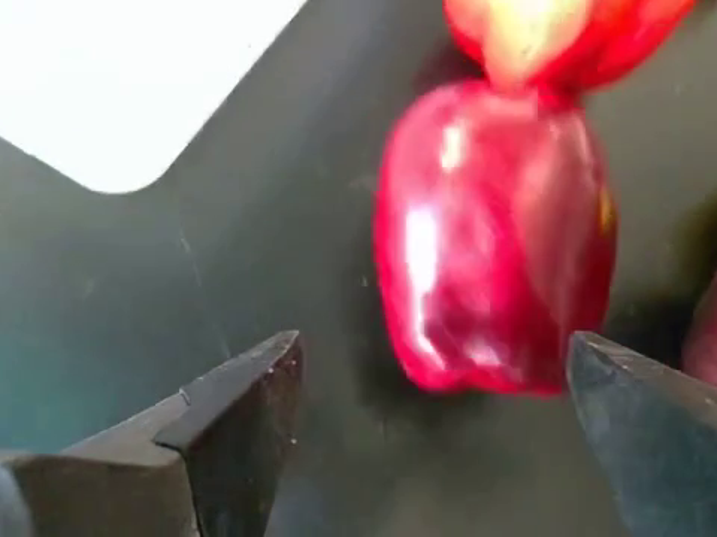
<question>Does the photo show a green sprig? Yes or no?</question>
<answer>No</answer>
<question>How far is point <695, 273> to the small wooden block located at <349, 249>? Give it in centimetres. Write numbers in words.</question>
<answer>Can't see any small wooden block</answer>
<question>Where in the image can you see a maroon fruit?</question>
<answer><496, 239></answer>
